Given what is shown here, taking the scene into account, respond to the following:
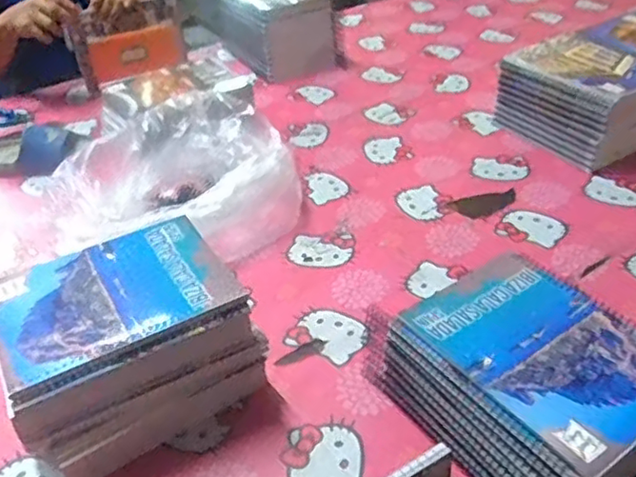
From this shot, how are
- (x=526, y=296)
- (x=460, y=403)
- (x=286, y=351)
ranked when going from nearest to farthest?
(x=460, y=403), (x=526, y=296), (x=286, y=351)

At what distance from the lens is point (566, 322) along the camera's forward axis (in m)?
0.545

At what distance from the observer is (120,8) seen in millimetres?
1139

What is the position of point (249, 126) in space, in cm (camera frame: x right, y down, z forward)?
(-9.8, -16.2, 90.1)

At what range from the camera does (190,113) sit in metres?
0.885

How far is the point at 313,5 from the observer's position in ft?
3.944

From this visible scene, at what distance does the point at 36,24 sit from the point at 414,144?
2.209 ft

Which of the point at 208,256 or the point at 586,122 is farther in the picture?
the point at 586,122

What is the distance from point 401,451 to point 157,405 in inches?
8.64

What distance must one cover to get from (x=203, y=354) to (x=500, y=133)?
0.697 m

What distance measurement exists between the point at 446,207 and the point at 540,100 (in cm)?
25.4

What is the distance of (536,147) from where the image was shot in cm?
98.7

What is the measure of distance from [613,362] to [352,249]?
35.6cm

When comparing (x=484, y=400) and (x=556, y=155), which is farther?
(x=556, y=155)

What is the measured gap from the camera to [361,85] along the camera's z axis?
1.203 m

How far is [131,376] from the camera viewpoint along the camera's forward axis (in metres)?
0.507

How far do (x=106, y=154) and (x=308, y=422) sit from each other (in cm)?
45.3

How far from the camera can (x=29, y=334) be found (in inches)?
20.22

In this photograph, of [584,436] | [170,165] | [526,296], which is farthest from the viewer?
[170,165]

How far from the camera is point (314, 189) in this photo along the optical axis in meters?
0.909

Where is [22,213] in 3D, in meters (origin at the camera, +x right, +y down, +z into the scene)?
(-0.418, -0.035, 0.884)

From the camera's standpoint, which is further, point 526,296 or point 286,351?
point 286,351

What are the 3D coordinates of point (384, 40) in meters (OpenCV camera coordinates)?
(0.146, -0.439, 1.386)
